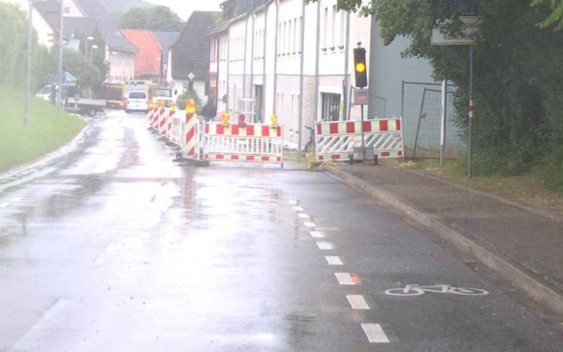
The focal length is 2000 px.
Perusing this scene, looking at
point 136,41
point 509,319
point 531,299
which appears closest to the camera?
point 509,319

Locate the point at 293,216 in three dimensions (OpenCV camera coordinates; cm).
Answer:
(28, 99, 4887)

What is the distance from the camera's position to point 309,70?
76059 millimetres

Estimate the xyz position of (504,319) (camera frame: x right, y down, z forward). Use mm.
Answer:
(1549, 986, 13868)

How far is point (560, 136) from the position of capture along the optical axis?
31.6m

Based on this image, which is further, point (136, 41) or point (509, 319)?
point (136, 41)

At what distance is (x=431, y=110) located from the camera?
56576 mm

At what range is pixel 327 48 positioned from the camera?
70.6 metres

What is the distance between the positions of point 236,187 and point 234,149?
93cm

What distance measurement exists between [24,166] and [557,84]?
17.3 meters

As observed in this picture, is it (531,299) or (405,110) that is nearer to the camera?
(531,299)

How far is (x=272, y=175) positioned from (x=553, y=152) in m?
13.3

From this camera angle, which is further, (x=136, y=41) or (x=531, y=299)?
(x=136, y=41)

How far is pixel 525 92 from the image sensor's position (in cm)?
3764

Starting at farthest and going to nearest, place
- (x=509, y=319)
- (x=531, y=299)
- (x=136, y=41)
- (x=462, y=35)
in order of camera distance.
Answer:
(x=136, y=41)
(x=462, y=35)
(x=531, y=299)
(x=509, y=319)

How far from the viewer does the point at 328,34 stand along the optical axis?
231 ft

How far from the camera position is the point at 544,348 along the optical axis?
12088 millimetres

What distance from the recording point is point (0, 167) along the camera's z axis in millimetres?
40194

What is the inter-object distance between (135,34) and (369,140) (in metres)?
6.43

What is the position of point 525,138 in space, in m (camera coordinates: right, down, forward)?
(4.67, -0.72, 38.20)

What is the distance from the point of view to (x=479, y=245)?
787 inches

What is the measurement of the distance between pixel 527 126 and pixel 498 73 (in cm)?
145

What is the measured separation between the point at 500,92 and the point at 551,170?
2.69 metres
